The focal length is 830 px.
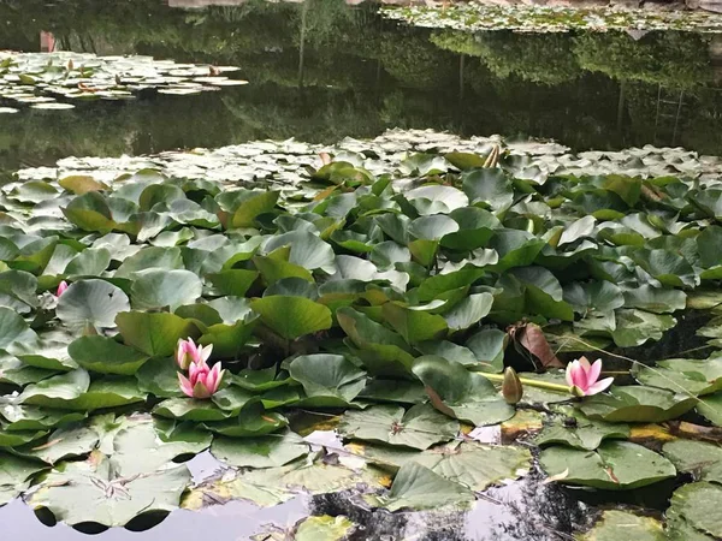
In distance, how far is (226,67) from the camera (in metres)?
7.64

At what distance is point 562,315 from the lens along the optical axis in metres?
2.10

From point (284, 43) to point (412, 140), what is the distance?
610 centimetres

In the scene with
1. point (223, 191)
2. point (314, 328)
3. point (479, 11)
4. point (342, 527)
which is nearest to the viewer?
point (342, 527)

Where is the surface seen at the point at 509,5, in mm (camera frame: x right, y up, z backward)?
(2576, 4599, -14367)

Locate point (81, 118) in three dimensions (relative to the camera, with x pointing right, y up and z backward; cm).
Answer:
(-178, 97, -527)

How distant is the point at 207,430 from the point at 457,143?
3.25 metres

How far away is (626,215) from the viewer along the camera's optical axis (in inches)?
110

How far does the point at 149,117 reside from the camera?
541 centimetres

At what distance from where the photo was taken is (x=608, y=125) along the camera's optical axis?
598 cm

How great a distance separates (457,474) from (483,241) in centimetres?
91

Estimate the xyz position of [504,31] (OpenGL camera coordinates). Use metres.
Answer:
(1.96, 3.25, -11.27)

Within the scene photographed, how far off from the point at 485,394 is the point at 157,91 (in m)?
5.10

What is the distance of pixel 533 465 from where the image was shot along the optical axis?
5.08 ft

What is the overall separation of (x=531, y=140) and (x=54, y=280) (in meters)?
3.15

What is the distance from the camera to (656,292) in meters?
2.28

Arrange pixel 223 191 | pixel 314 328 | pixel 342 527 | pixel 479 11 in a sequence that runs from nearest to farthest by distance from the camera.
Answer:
pixel 342 527
pixel 314 328
pixel 223 191
pixel 479 11

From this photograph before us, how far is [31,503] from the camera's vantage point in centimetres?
138

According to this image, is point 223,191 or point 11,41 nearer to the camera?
point 223,191

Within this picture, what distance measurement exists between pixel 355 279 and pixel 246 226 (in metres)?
0.71

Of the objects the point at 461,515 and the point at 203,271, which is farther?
the point at 203,271

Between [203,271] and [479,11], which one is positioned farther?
[479,11]

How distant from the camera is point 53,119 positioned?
17.2 ft
